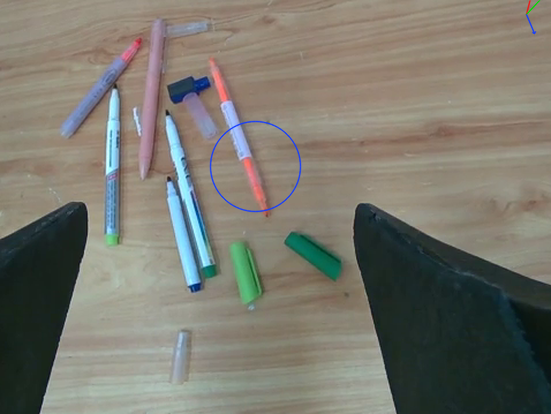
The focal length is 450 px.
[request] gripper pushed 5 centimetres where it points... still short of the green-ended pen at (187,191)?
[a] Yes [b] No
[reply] a
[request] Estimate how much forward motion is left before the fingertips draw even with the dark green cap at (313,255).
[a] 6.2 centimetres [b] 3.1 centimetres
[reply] a
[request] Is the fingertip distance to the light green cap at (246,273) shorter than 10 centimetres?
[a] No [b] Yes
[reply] a
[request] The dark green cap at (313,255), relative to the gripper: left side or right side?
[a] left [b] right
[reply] b
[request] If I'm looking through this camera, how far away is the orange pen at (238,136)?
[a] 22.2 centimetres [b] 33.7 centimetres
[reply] b
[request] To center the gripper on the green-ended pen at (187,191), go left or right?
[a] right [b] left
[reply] b
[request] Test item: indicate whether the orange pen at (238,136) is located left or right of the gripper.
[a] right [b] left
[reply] a
